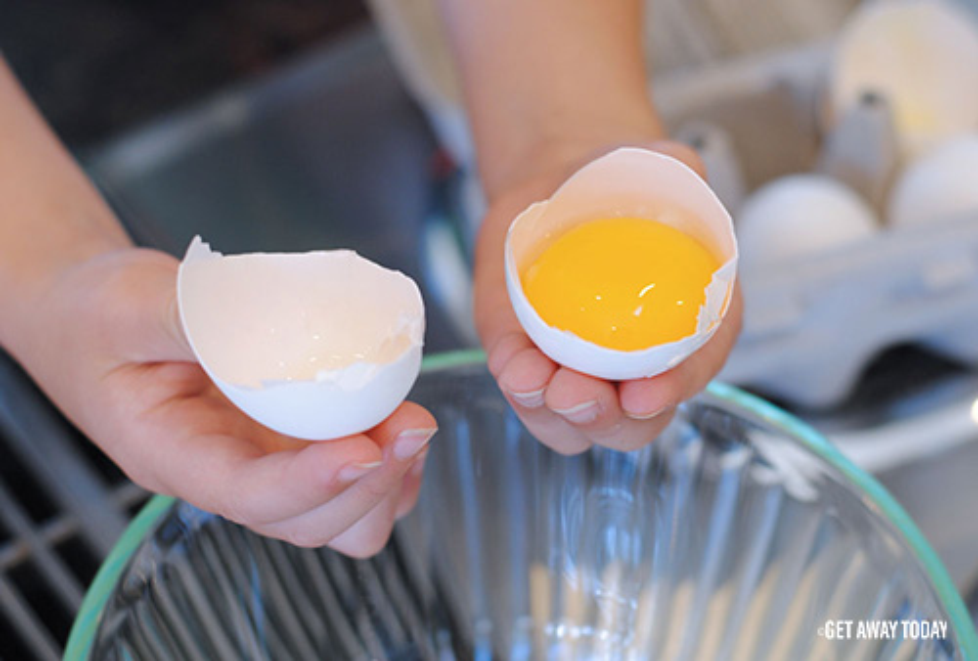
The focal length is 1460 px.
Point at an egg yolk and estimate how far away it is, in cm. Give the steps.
Pixel: (621, 282)
Endpoints: (523, 284), (711, 278)
Span in pixels = √((711 − 523)² + (284 − 278)²) = 188 px
Real span ≈ 3.5 cm
Depth = focal length × real span / span in pixels = 1460 × 3.5 / 188 = 27.2 cm
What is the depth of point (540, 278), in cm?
27.6
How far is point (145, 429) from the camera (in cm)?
27.1
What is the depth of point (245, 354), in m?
0.261
